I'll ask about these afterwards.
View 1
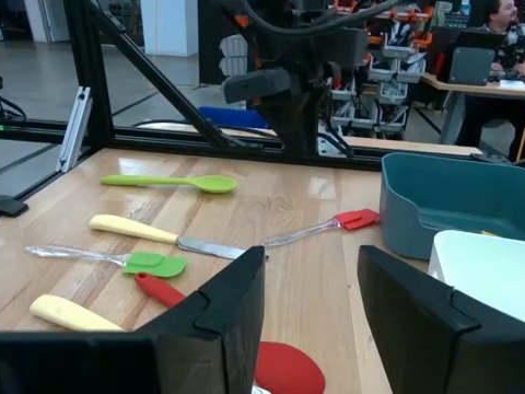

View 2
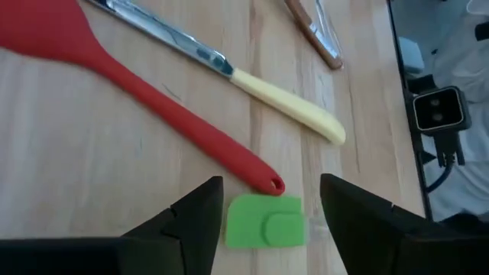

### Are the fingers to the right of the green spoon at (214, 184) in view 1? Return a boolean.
true

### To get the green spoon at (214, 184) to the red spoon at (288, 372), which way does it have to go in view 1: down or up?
down

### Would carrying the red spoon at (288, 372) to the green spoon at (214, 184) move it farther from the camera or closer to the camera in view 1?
farther

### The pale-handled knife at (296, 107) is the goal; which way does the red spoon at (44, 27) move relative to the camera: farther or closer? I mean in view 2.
farther

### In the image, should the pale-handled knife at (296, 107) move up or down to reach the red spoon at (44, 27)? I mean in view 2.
up

